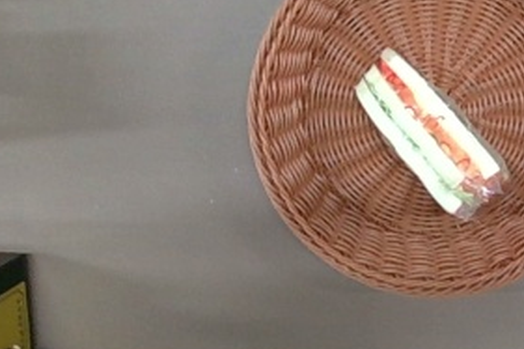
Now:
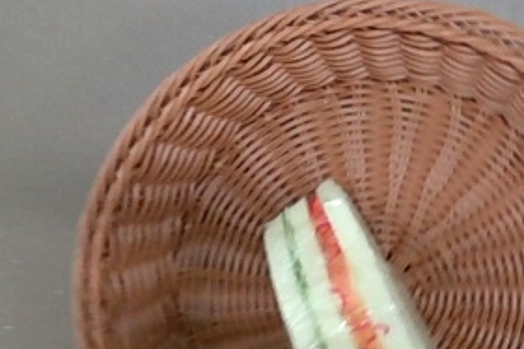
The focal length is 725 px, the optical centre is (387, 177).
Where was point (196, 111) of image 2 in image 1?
[296, 27]
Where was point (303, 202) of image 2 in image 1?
[374, 67]
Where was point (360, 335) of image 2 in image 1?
[429, 125]
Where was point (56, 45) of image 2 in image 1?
[195, 15]
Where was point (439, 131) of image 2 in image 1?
[446, 1]
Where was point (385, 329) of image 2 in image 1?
[441, 118]
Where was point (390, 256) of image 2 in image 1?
[436, 84]
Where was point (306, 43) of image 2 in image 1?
out of view
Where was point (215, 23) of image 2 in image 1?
out of view
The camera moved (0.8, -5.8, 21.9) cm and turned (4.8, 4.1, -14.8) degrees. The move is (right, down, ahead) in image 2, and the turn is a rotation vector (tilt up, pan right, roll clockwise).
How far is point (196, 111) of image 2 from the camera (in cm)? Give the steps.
Match in image 1: (296, 27)
Lens distortion: small
Without the rotation = (296, 27) rotated by (-4.8, -4.1, 14.8) degrees = (279, 63)
Disparity in x = 279 - 196 = 83 px
Pixels from centre = 279 - 387 = -108 px
Depth = (focal length * move right - pixels from centre * move ahead) / disparity = (725 * 0.8 - (-108) * 21.9) / 83 = (580 - (-2365.2)) / 83 = 2945.2 / 83 = 35.5 cm
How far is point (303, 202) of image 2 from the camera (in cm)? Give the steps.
Match in image 1: (374, 67)
Lens distortion: small
Without the rotation = (374, 67) rotated by (-4.8, -4.1, 14.8) degrees = (343, 121)
Disparity in y = 121 - 202 = -81 px
Pixels from centre = 121 - 177 = -56 px
Depth = (focal length * move down - pixels from centre * move ahead) / disparity = (725 * (-5.8) - (-56) * 21.9) / (-81) = (-4205 - (-1226.4)) / (-81) = -2978.6 / (-81) = 36.8 cm
